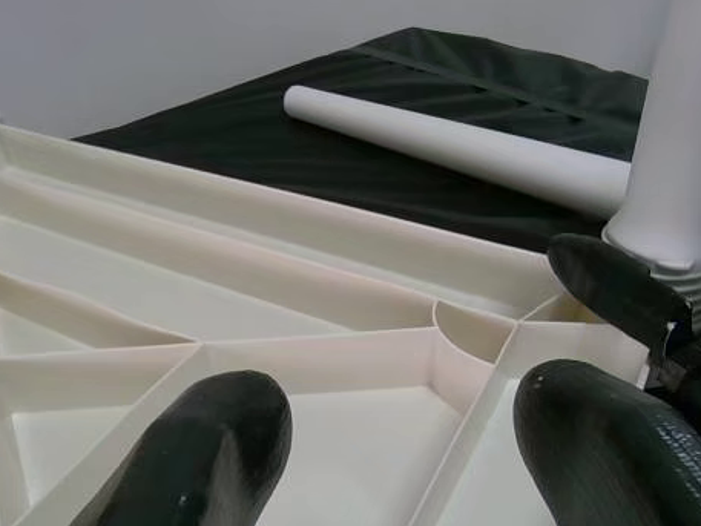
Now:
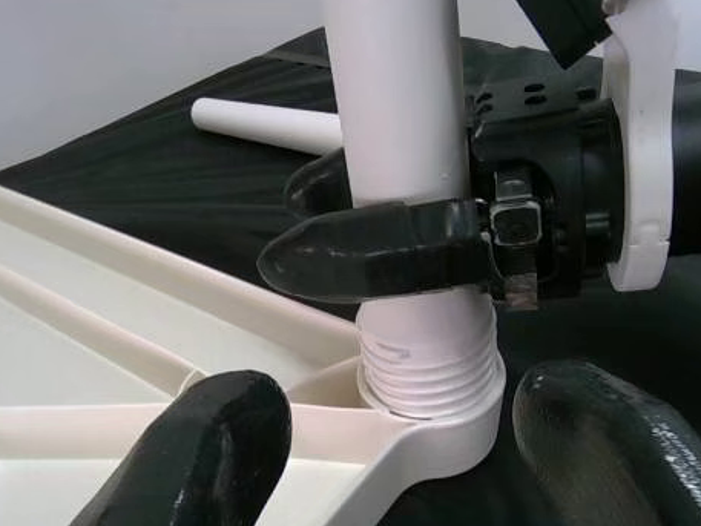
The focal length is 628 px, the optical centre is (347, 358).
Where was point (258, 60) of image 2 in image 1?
[345, 54]
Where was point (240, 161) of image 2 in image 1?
[333, 153]
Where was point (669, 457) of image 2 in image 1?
on the gripper
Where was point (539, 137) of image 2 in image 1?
moved
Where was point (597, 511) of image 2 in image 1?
on the gripper
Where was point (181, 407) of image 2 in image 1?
on the gripper
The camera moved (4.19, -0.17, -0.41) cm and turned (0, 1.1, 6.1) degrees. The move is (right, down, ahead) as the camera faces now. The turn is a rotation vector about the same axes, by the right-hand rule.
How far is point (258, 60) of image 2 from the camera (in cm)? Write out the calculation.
Match in image 1: (345, 54)
Lens distortion: small
Without the rotation = (345, 54) rotated by (0, -1.1, -6.1) degrees = (301, 56)
Parallax in x = 301 - 258 = 43 px
Pixels from centre = 301 - 347 = -46 px
Depth = (focal length · move right - pixels from centre · move ahead) / parallax = (628 · 4.19 - (-46) · (-0.41)) / 43 = (2631.32 - 18.86) / 43 = 2612.46 / 43 = 60.8 cm
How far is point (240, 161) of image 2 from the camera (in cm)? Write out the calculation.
Match in image 1: (333, 153)
Lens distortion: small
Without the rotation = (333, 153) rotated by (0, -1.1, -6.1) degrees = (299, 156)
Parallax in x = 299 - 240 = 59 px
Pixels from centre = 299 - 347 = -48 px
Depth = (focal length · move right - pixels from centre · move ahead) / parallax = (628 · 4.19 - (-48) · (-0.41)) / 59 = (2631.32 - 19.68) / 59 = 2611.64 / 59 = 44.3 cm
